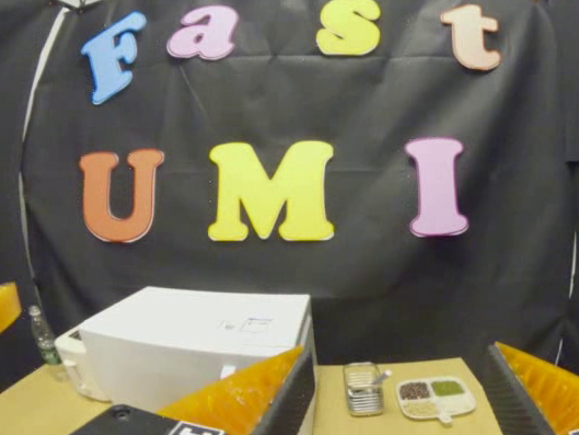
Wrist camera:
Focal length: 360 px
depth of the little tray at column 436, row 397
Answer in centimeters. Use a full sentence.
The distance between the lens and the little tray at column 436, row 397 is 60.7 centimeters.

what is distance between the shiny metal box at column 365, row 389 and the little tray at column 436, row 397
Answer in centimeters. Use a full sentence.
Going straight from the shiny metal box at column 365, row 389 to the little tray at column 436, row 397 covers 15.6 centimeters.

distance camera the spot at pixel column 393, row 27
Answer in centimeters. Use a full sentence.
Looking through the camera, the spot at pixel column 393, row 27 is about 90.4 centimeters away.

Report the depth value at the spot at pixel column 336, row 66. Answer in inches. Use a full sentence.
The distance between the lens and the spot at pixel column 336, row 66 is 37.1 inches.

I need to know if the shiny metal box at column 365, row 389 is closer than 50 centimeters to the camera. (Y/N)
N.

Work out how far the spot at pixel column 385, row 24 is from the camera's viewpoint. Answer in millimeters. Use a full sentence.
In camera coordinates, the spot at pixel column 385, row 24 has a depth of 907 millimeters.

